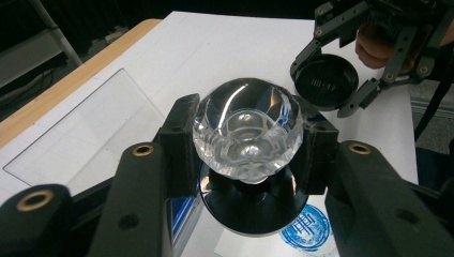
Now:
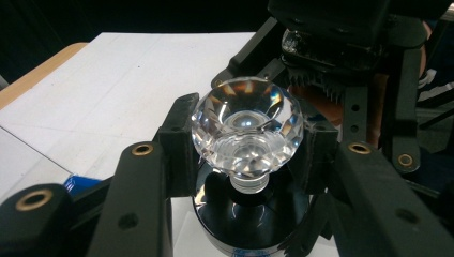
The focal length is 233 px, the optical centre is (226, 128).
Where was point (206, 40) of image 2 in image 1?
[268, 24]
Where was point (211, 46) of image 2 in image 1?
[273, 30]
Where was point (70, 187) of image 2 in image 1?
hidden
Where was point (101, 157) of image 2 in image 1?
hidden
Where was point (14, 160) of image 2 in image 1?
[118, 108]
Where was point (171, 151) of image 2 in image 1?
on the gripper
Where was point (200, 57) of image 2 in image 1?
[263, 39]
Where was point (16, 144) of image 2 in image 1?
[117, 97]
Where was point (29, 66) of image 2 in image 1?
[90, 37]
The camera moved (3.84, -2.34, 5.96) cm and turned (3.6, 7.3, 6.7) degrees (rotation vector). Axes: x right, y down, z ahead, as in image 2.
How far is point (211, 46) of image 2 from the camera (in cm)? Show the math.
Match in image 1: (273, 30)
Lens distortion: small
With the camera's turn undone = (273, 30) rotated by (-3.6, -7.3, -6.7) degrees = (232, 45)
Disparity in x = 232 - 211 = 21 px
Pixels from centre = 232 - 226 = 6 px
Depth = (focal length · move right - pixels from centre · move ahead) / disparity = (233 · 3.84 - 6 · 5.96) / 21 = (894.72 - 35.76) / 21 = 858.96 / 21 = 40.9 cm
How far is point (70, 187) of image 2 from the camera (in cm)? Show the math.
Match in image 1: hidden, so can't triangulate
Depth ≈ 20.9 cm
